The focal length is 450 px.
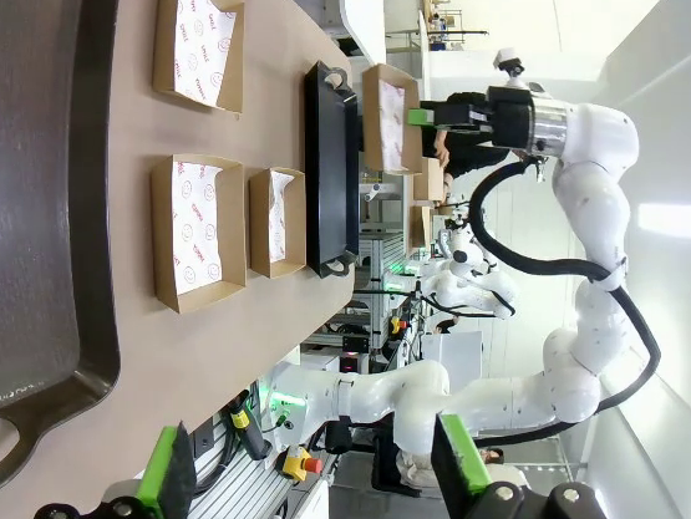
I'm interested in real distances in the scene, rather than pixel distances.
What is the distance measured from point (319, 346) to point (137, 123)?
235.7 centimetres

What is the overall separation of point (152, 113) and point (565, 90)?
4.300 meters

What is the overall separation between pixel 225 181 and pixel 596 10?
4.406 m

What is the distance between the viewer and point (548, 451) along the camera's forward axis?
444.1 cm

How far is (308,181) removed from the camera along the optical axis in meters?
0.770

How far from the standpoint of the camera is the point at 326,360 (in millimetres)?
2518

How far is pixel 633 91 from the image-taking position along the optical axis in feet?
9.625

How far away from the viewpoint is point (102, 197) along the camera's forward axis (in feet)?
0.954

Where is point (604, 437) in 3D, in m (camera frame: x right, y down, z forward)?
(2.390, 1.588, 3.432)

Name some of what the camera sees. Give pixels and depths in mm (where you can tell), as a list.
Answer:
- black tray (330, 159)
- brown tray (9, 222): 234 mm

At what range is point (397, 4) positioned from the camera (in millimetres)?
3856

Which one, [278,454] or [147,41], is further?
[278,454]

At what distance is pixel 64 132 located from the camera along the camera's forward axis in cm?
27.6

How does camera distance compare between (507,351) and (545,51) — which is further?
(507,351)

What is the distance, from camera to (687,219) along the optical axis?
2.238 metres

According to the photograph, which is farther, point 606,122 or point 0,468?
point 606,122

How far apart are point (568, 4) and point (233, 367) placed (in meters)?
4.452

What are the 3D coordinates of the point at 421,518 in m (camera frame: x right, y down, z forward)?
(0.759, 2.481, 3.817)
